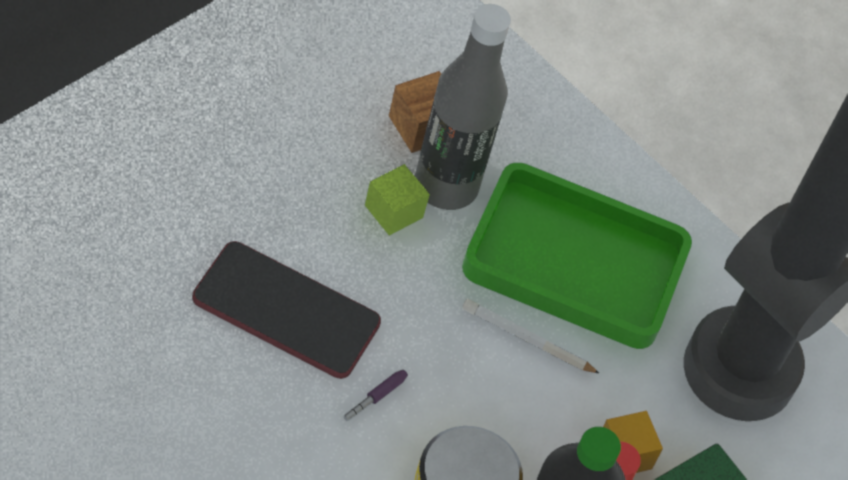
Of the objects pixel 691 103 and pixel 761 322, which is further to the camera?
pixel 691 103

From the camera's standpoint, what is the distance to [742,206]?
2995mm

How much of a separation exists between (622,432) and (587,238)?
0.217 m

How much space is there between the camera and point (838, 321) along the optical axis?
2.906 m

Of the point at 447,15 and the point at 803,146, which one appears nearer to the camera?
the point at 447,15

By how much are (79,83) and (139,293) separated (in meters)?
0.229

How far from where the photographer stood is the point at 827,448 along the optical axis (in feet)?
5.694

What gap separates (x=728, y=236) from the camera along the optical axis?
1.846 metres

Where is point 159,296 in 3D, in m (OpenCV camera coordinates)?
(-0.224, 0.048, 1.719)

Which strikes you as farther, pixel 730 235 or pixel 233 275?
pixel 730 235

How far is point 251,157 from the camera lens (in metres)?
1.814

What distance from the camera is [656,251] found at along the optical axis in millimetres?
1820

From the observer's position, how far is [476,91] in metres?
1.687

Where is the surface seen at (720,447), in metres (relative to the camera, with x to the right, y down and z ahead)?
(0.246, 0.172, 1.684)

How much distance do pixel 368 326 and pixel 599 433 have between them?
306mm

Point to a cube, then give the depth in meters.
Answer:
(396,199), 1.766 meters

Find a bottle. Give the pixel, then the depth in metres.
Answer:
(466,114), 1.701 metres

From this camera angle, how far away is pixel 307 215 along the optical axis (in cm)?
178.8

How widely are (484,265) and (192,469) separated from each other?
12.41 inches
